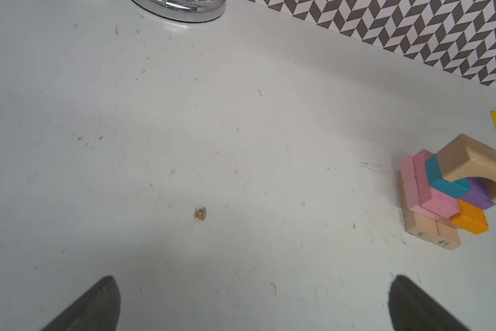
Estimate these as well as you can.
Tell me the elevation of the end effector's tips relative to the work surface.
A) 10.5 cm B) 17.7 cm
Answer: A) 10.5 cm
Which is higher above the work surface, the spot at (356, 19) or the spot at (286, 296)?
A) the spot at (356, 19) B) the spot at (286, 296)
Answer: A) the spot at (356, 19)
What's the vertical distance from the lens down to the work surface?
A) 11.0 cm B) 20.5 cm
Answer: B) 20.5 cm
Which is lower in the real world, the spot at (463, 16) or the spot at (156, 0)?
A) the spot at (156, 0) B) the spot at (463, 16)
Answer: A) the spot at (156, 0)
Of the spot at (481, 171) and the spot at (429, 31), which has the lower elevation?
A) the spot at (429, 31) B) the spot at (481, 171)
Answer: A) the spot at (429, 31)
